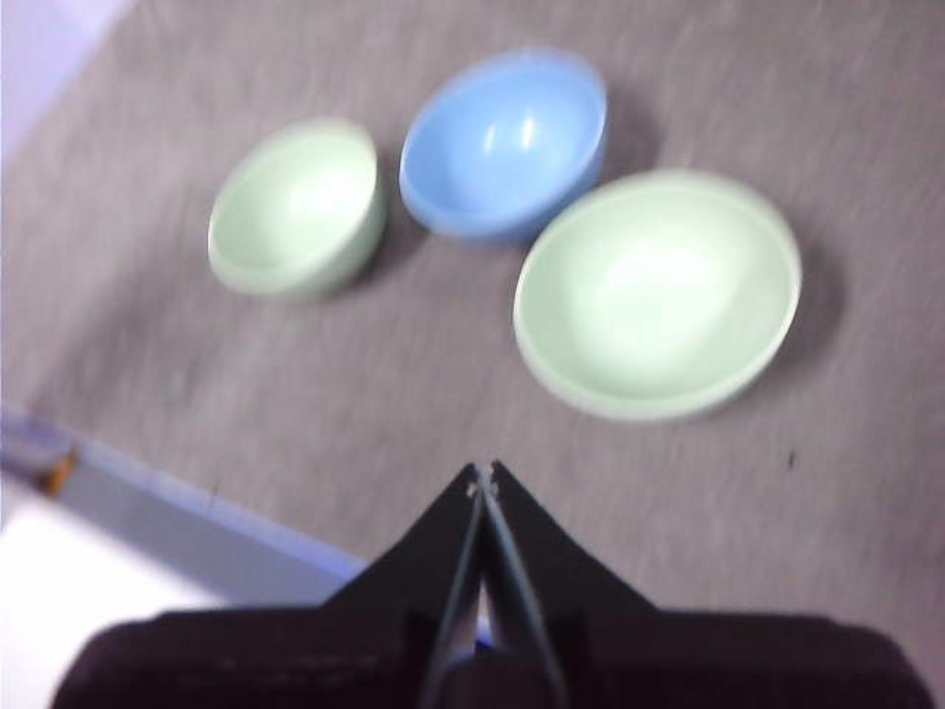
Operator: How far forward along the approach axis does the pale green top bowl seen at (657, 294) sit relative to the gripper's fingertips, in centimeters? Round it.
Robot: 25 centimeters
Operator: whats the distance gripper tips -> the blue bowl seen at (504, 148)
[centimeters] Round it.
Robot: 38 centimeters
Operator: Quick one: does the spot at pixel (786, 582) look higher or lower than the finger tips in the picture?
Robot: lower
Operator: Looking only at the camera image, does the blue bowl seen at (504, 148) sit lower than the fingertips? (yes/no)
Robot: no
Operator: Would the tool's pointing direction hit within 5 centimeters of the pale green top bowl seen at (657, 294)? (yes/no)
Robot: no
